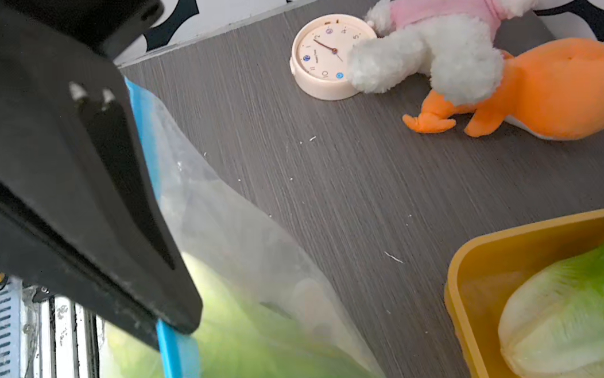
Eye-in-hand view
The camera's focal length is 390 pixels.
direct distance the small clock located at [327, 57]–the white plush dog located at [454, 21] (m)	0.164
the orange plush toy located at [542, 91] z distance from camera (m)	0.481
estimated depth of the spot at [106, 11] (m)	0.106
